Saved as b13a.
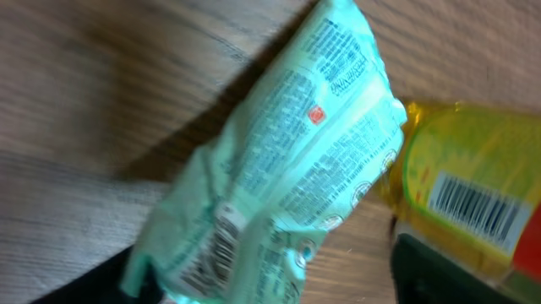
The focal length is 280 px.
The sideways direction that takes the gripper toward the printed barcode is right.
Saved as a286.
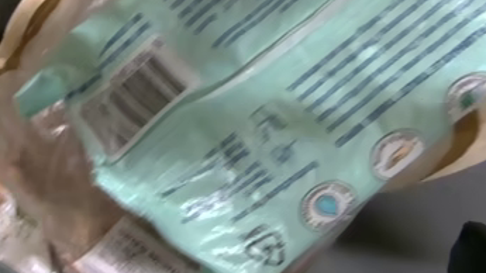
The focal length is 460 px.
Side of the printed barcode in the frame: left.
